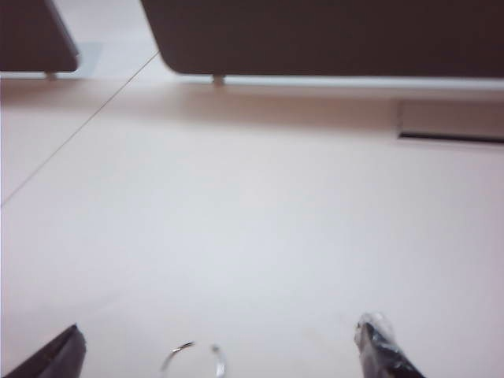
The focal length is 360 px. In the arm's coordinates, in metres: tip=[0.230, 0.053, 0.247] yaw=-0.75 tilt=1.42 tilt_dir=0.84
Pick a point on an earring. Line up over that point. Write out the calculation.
Earring: at (193, 358)
Where the gripper would land: below the picture
Gap right in the picture ≈ -0.077 m
Gap up in the picture ≈ 0.095 m
Picture right, in the arm's axes = (cos(yaw), sin(yaw)) = (cos(-0.75), sin(-0.75)) = (0.732, -0.682)
Picture up, in the arm's axes = (-sin(yaw), cos(yaw)) = (0.682, 0.732)
Move = gap right × picture right + gap up × picture up = -0.077 × (0.732, -0.682) + 0.095 × (0.682, 0.732) = (0.008, 0.122) m
Goal = tip + move = (0.230, 0.053) + (0.008, 0.122) = (0.238, 0.175) m
Length of the move = √(0.008² + 0.122²) = 0.122 m
Lined up to begin with (within 0.02 m)? 0.122 ≥ 0.02, so no
